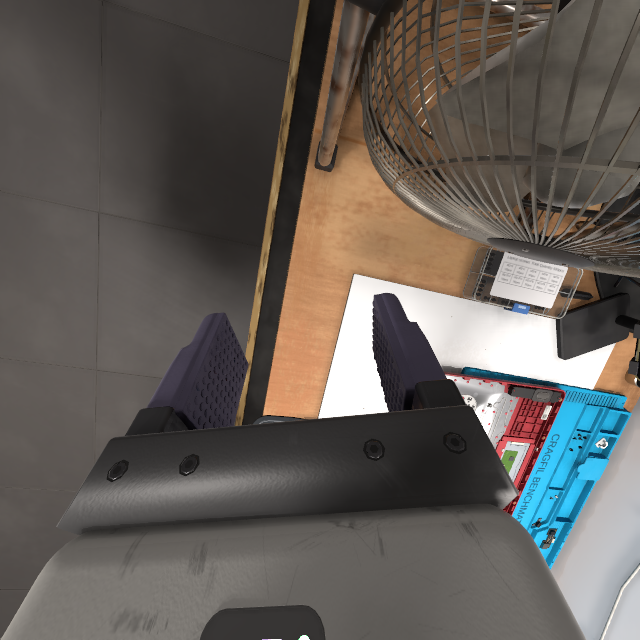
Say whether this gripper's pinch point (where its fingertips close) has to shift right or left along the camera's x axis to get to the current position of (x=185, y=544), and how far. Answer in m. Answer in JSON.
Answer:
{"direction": "left", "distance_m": 0.018}

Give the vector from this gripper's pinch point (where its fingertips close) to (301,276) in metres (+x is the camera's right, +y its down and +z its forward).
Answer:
(-0.013, -0.056, 0.158)

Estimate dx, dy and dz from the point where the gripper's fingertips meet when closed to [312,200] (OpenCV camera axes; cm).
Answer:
(0.0, -13.3, 14.0)

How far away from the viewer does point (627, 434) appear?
0.408m

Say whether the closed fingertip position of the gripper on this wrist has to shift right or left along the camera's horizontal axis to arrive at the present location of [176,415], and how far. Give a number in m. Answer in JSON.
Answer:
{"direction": "left", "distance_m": 0.038}

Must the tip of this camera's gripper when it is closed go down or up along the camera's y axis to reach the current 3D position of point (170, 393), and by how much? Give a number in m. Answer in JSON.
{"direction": "down", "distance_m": 0.018}

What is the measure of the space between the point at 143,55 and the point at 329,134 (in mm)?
1076

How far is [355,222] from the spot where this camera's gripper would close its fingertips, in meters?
0.195

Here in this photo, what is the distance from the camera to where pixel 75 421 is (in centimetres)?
106.7

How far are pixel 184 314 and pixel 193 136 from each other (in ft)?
2.058

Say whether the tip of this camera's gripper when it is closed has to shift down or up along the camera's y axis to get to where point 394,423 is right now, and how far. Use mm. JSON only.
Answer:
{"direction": "down", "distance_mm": 18}

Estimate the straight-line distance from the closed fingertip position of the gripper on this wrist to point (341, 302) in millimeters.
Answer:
176

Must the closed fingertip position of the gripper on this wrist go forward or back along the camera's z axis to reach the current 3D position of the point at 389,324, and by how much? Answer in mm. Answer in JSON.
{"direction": "back", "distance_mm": 31}

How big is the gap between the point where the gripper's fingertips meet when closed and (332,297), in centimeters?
17.3

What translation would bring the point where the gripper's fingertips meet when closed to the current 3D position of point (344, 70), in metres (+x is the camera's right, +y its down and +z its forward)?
(0.022, -0.146, 0.012)

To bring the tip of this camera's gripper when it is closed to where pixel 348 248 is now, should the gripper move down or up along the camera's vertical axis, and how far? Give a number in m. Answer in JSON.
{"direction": "up", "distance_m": 0.087}

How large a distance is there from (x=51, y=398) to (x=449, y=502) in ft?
4.936

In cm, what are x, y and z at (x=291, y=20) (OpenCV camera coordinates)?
(-9.2, -96.7, 82.9)

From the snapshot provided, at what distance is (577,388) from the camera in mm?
365

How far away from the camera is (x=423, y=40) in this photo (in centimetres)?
24.8
